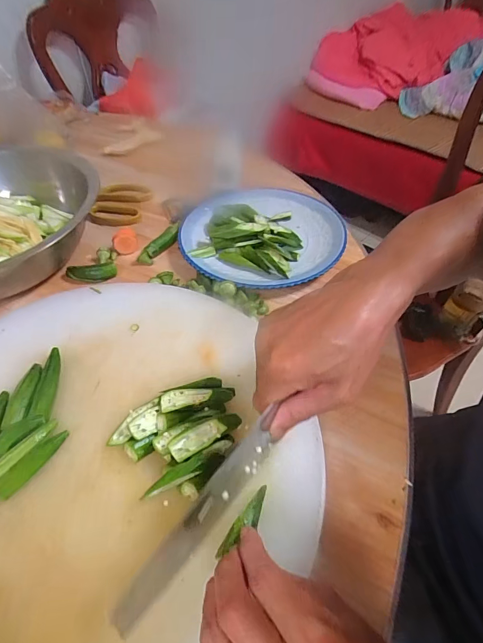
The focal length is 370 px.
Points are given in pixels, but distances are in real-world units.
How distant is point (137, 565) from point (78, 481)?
0.09m

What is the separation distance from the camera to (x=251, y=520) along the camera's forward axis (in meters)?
0.28

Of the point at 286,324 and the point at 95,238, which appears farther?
the point at 95,238

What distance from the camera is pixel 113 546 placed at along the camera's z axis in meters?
0.28

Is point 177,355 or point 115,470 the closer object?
point 115,470

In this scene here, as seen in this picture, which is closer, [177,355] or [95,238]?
[177,355]

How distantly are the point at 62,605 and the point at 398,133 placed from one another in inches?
68.56

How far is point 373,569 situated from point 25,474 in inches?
11.67

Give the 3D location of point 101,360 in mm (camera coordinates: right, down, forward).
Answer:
(-149, 41, 391)

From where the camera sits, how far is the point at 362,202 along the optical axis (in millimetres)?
1643

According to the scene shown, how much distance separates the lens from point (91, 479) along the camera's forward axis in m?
0.31

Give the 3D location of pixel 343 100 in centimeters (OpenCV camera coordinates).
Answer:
(42.9, -93.0, 159.1)

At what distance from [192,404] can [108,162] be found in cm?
63.1

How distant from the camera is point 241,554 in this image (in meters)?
0.24

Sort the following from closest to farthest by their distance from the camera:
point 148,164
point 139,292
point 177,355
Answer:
point 177,355 → point 139,292 → point 148,164

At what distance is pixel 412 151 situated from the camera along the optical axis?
56.79 inches

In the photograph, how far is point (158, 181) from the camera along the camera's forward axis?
845 mm

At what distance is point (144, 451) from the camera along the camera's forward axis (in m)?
0.32

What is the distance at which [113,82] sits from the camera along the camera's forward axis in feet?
3.49

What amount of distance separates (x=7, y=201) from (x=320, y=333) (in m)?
0.56

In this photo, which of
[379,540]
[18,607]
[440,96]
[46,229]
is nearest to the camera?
[18,607]

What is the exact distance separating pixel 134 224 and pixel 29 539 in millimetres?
462

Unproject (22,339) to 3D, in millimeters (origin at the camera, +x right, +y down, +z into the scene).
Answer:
(-240, 20, 404)
